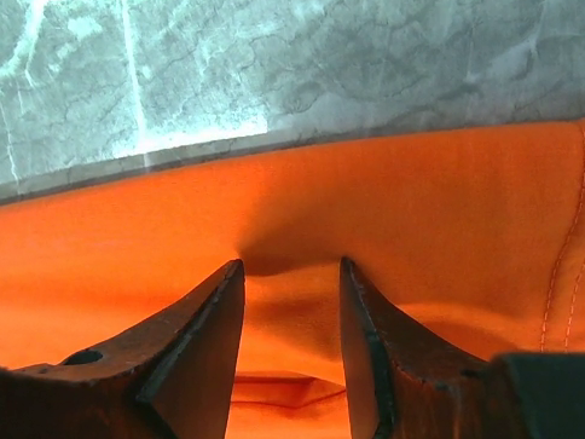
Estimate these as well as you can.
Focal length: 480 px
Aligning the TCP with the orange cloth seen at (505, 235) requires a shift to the right.
